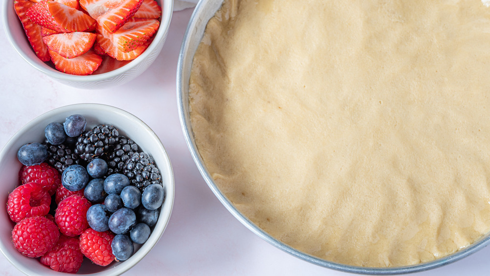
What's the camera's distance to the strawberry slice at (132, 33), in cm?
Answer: 31 centimeters
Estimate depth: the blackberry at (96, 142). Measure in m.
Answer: 0.30 meters
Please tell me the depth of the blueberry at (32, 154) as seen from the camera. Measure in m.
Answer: 0.30 meters
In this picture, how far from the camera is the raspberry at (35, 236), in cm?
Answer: 29 centimeters
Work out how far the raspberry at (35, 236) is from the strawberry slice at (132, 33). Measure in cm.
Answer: 11 centimeters
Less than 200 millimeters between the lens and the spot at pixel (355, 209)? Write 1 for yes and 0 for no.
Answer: 0
